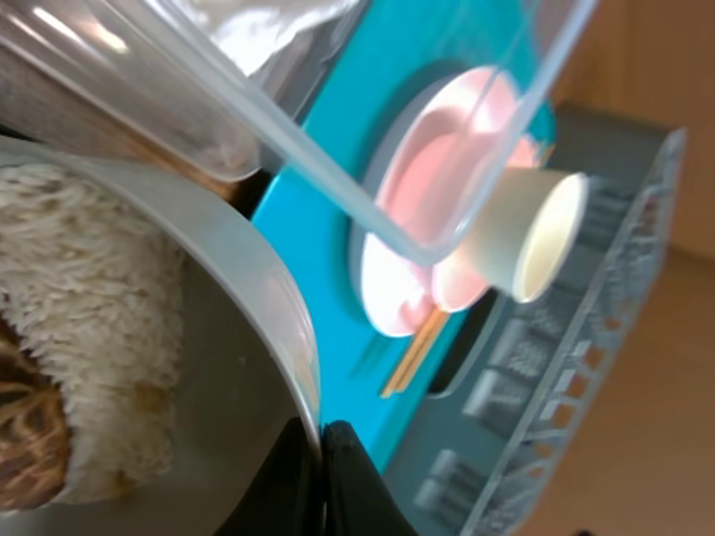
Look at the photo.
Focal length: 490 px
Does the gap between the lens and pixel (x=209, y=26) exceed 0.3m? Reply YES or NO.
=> NO
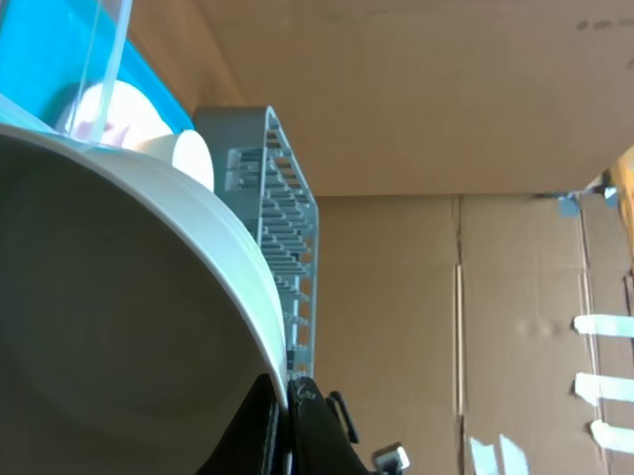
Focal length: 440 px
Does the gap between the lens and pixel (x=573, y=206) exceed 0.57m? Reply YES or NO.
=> YES
